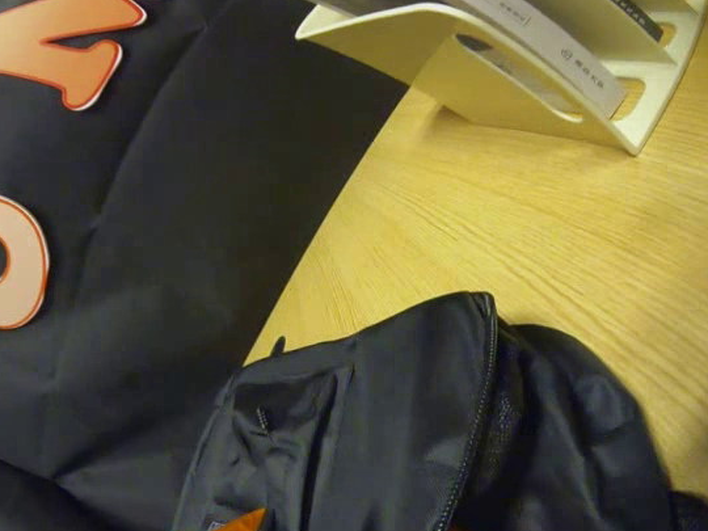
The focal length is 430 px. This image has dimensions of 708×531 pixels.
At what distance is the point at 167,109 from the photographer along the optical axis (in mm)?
509

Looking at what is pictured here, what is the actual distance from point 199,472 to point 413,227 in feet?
1.177

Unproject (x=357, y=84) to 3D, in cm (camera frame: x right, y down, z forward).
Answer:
(0.8, -31.5, 58.5)

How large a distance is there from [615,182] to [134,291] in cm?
66.2

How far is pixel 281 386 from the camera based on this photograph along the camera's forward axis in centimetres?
35.7

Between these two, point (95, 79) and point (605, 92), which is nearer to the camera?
point (605, 92)

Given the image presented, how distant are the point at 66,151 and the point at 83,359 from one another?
0.429 meters

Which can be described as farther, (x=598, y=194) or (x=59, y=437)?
(x=59, y=437)

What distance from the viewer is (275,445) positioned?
0.975 ft

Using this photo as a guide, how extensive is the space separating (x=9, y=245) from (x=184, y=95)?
37.9 centimetres

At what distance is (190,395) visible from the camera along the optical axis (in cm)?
75.5

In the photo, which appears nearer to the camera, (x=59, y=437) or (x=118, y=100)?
(x=118, y=100)

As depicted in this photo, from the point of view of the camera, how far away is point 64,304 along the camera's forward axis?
58.7cm

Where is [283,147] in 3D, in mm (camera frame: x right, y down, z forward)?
(-99, -202, 597)

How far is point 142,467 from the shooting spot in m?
0.758

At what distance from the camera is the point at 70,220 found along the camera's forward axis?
53.2 centimetres

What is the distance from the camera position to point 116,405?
2.317ft

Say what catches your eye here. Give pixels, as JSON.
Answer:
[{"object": "black schoolbag", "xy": [370, 459]}, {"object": "white bookshelf rack", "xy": [647, 92]}]
